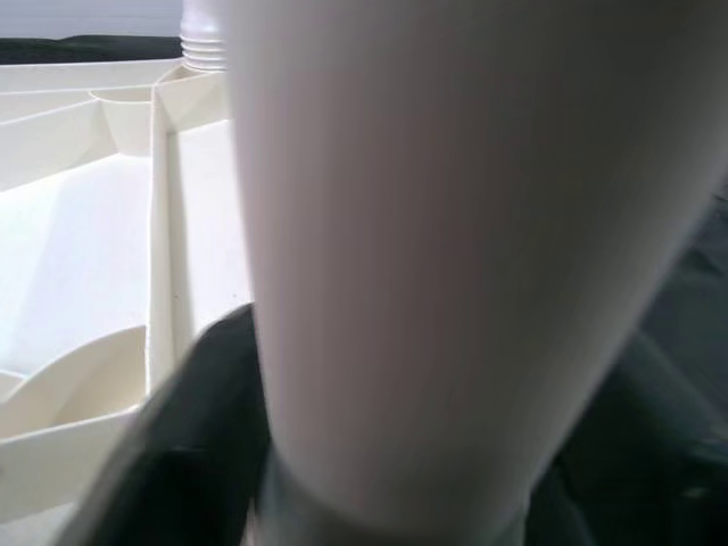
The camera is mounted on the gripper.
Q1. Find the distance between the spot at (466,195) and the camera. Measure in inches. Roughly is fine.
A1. The camera is 2 inches from the spot at (466,195).

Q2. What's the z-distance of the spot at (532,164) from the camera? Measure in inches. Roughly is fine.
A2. About 2 inches from the camera.

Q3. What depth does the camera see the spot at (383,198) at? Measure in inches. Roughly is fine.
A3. Close to 2 inches.

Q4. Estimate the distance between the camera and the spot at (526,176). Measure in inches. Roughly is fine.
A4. Depth: 2 inches.

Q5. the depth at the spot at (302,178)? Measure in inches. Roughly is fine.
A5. 2 inches or so.

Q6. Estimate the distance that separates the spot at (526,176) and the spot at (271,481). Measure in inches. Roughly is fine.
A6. That's roughly 2 inches.

